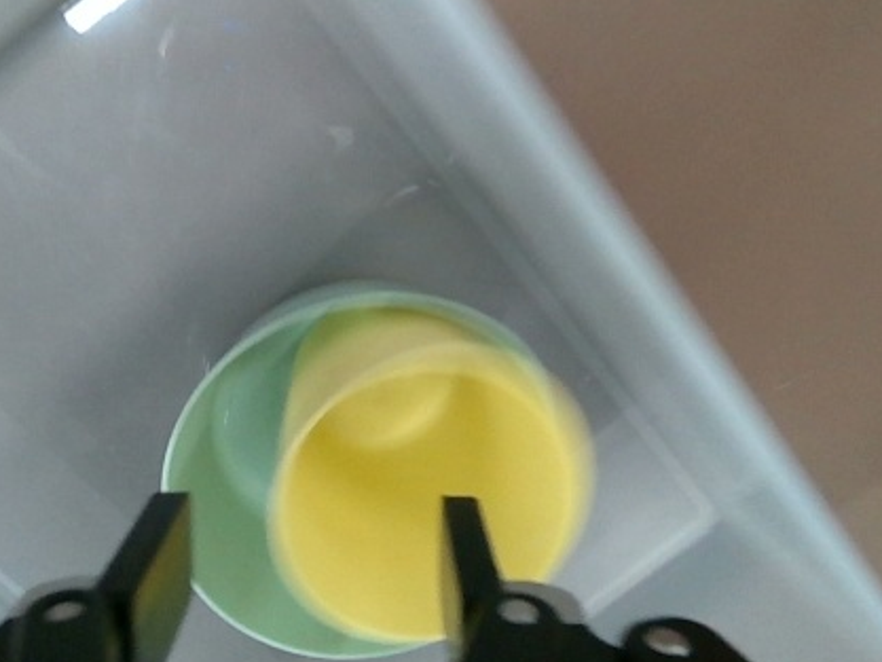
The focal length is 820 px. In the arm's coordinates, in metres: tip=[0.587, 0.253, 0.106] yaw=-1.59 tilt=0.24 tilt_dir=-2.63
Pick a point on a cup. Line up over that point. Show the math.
Cup: pixel (424, 498)
Going straight down, the gripper lands at: (299, 382)
Offset right in the image ≈ 0.034 m
Offset up in the image ≈ -0.036 m
Image right, in the arm's axes = (cos(yaw), sin(yaw)) = (cos(-1.59), sin(-1.59)) = (-0.019, -1.000)
Image up, in the arm's axes = (-sin(yaw), cos(yaw)) = (1.000, -0.019)
Move = offset right × image right + offset up × image up = 0.034 × (-0.019, -1.000) + (-0.036) × (1.000, -0.019) = (-0.037, -0.033) m
Target = tip + move = (0.587, 0.253) + (-0.037, -0.033) = (0.550, 0.220) m
Length of the move = √((-0.037)² + (-0.033)²) = 0.050 m
Lined up before moving (within 0.02 m)? 0.050 ≥ 0.02, so no
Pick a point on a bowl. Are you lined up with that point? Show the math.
Bowl: pixel (237, 430)
Going straight down, the gripper lands at: (299, 382)
Offset right in the image ≈ -0.020 m
Offset up in the image ≈ -0.037 m
Image right, in the arm's axes = (cos(yaw), sin(yaw)) = (cos(-1.59), sin(-1.59)) = (-0.019, -1.000)
Image up, in the arm's axes = (-sin(yaw), cos(yaw)) = (1.000, -0.019)
Move = offset right × image right + offset up × image up = -0.020 × (-0.019, -1.000) + (-0.037) × (1.000, -0.019) = (-0.037, 0.021) m
Target = tip + move = (0.587, 0.253) + (-0.037, 0.021) = (0.550, 0.274) m
Length of the move = √((-0.037)² + 0.021²) = 0.043 m
Lined up (within 0.02 m)? 0.043 ≥ 0.02, so no
